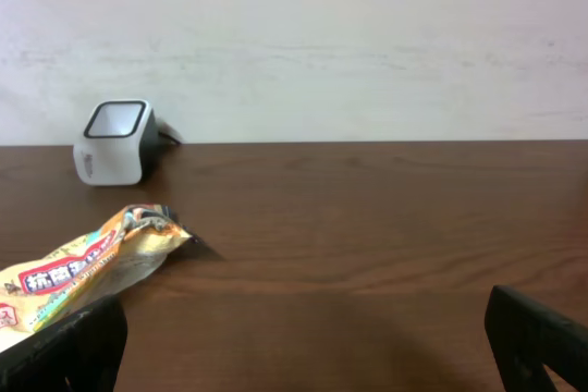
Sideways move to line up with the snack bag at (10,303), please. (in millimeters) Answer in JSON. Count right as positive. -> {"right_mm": -217}
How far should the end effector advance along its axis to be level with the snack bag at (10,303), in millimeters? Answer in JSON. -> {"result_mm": 132}
